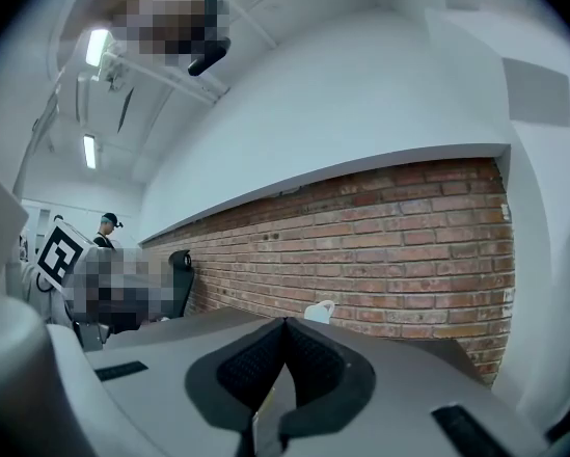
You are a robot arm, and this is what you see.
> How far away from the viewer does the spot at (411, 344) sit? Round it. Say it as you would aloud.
fourteen inches
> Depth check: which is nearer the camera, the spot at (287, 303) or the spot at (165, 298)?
the spot at (287, 303)
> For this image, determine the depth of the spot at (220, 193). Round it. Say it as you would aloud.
thirty-eight inches
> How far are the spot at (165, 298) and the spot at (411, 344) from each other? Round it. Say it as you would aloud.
sixty-five inches
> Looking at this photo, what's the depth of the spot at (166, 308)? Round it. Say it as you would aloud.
forty inches
